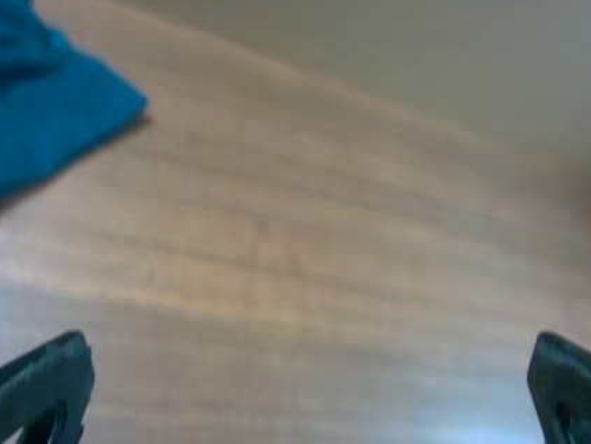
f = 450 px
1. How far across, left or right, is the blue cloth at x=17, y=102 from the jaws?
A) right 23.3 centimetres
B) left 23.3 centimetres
B
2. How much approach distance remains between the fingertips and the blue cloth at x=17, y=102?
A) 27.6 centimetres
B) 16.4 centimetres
A
